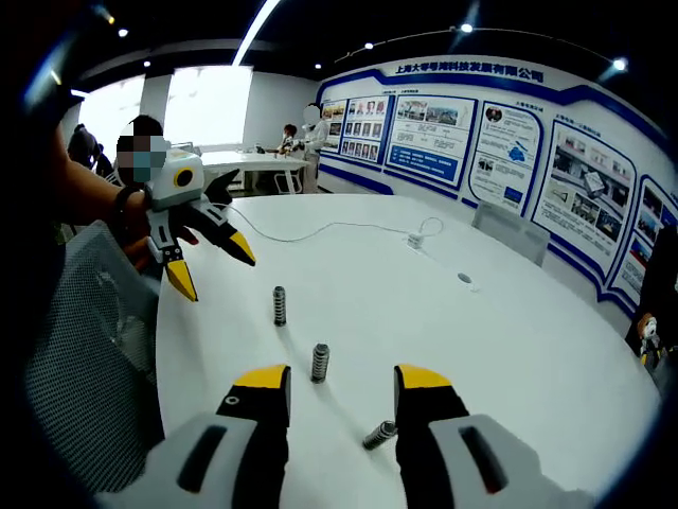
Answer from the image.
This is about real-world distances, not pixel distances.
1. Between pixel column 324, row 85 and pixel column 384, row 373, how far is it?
Around 5251 mm, point to point.
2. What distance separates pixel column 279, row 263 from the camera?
Approximately 411 mm.
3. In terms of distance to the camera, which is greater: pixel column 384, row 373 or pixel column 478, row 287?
Pixel column 478, row 287 is the farther one.
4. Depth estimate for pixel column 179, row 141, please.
I'd say 2891 mm.
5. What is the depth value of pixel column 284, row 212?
Looks like 661 mm.
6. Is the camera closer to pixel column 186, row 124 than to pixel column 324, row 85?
Yes.
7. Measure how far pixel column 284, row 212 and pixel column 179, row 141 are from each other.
Best guess: 4207 mm.
